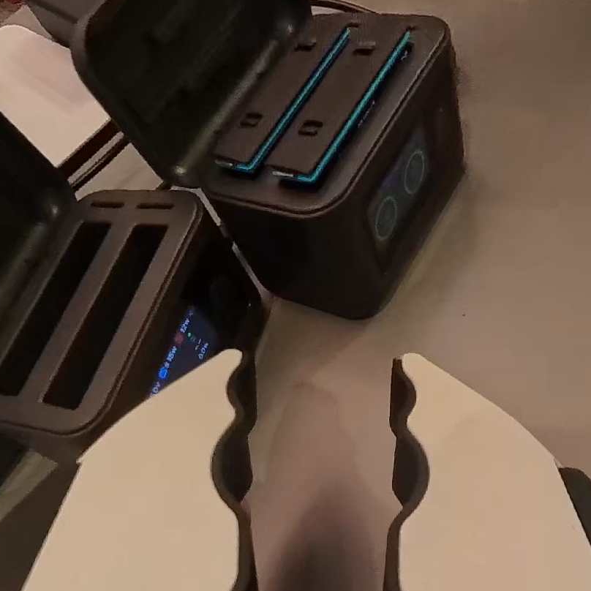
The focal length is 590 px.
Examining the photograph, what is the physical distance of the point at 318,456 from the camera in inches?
6.41

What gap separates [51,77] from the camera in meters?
0.342

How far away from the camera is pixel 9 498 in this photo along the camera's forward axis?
191 millimetres

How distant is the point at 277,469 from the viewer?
6.48 inches

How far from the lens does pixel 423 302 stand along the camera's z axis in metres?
0.183

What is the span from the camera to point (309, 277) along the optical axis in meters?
0.177

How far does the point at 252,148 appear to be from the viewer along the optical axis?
0.537ft

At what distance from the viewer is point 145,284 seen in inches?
6.06

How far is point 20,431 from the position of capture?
0.472 ft
